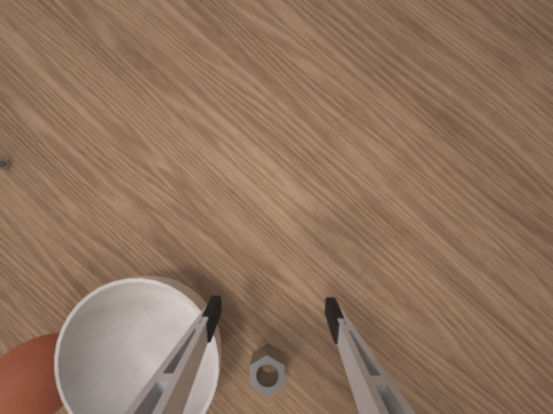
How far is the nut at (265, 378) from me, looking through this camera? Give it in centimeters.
18.8 centimeters, roughly.
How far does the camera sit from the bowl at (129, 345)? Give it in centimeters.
19.3 centimeters from the camera.
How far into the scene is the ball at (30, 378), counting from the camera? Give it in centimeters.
That's 15.0 centimeters.
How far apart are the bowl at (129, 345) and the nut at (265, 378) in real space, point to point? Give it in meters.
Roughly 0.139 meters in a straight line.
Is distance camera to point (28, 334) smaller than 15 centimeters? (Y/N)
N.
